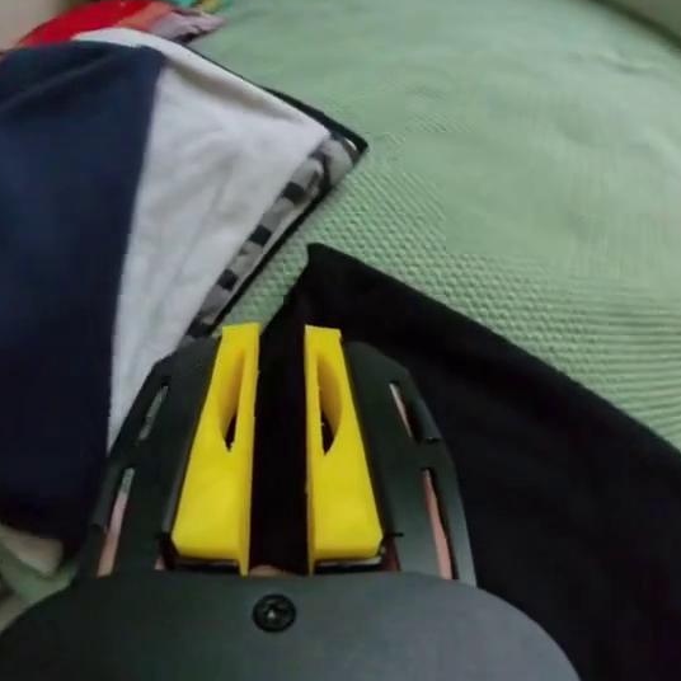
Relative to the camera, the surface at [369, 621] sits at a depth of 0.044 meters.
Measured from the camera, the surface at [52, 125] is 0.129 meters away.
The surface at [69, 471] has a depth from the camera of 0.134 meters.
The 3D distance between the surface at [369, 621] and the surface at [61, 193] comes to 0.206 meters.
